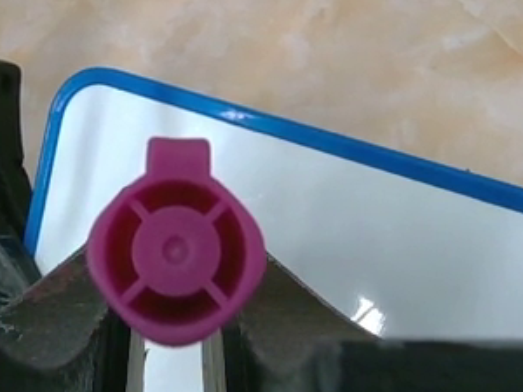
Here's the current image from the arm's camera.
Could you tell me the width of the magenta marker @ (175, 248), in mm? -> 18 millimeters
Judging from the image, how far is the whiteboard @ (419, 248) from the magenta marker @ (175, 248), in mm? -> 121 millimeters
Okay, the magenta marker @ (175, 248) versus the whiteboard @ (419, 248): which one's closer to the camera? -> The magenta marker
